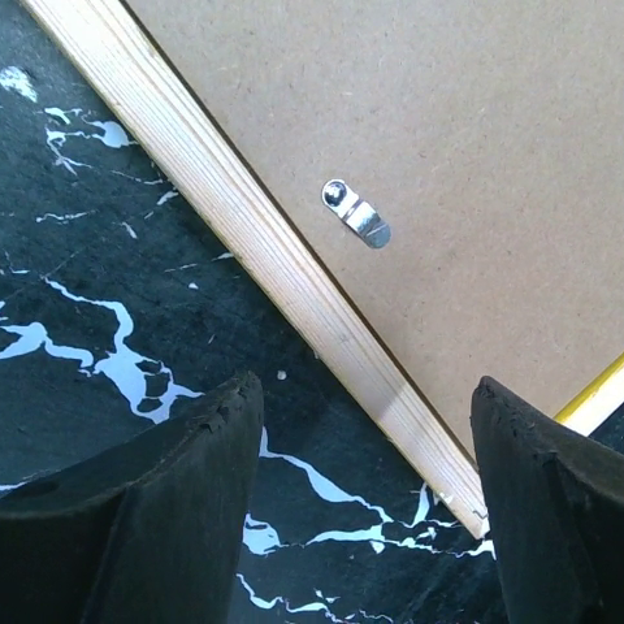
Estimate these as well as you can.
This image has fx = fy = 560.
What's the range from the camera to the small metal clip near [343, 200]? Round it. Spell it out.
fifteen centimetres

Which way is the board near [554, 133], left or right of the gripper jaws?
right

Along the gripper's pointing direction, would the board near [554, 133] lie beyond a 10 centimetres advance? Return a boolean.
false

